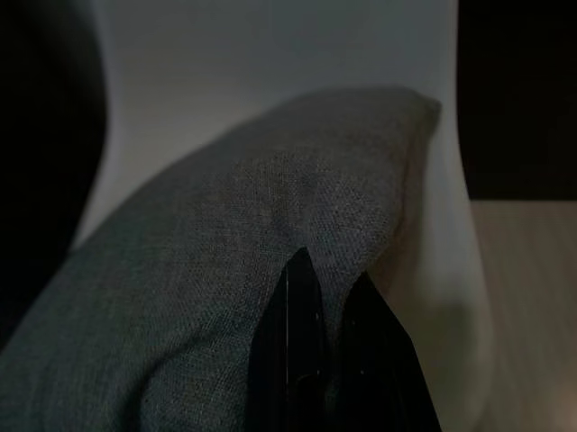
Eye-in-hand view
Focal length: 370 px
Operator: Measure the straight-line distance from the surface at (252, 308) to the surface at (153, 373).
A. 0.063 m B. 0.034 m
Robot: B
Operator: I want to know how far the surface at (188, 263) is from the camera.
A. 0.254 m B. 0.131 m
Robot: B
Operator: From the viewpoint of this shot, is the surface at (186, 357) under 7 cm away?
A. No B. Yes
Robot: A
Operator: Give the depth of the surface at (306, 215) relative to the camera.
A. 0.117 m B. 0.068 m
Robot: A
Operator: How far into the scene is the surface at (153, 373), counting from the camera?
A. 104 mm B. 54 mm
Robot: A
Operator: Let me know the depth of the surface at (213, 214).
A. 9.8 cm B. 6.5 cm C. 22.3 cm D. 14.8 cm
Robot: D
